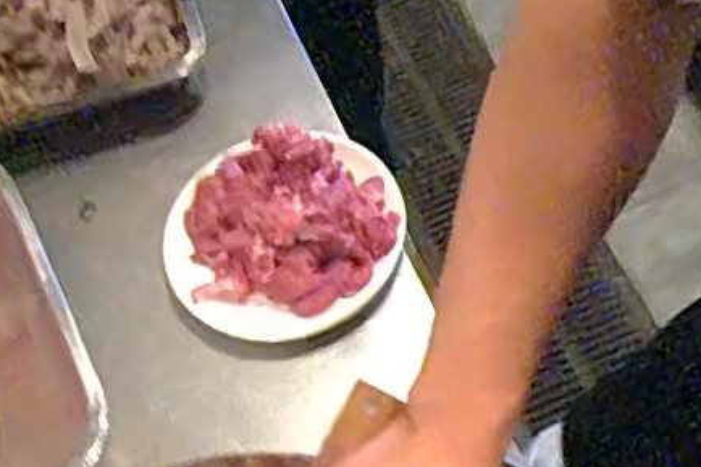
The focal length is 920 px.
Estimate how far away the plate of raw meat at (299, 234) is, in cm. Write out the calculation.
Endpoints: (163, 232), (407, 232)
True span ~ 16.7 cm
Apparent span = 407 - 163 = 244 px
Depth = focal length * true span / apparent span = 920 * 16.7 / 244 = 63.0 cm
